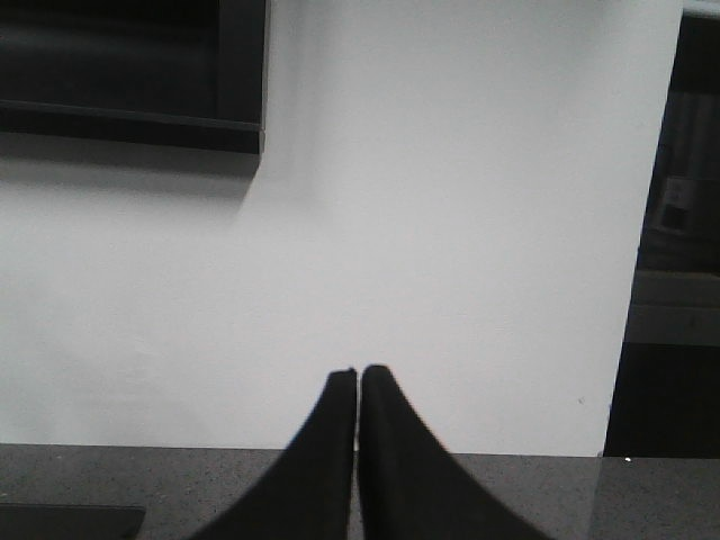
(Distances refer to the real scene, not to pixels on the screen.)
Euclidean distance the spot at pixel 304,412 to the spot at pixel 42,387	26 centimetres
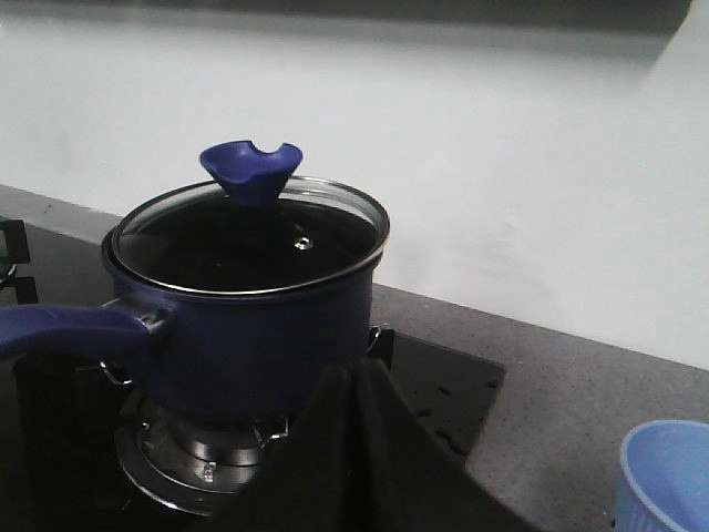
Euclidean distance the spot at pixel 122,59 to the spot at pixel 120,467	53 centimetres
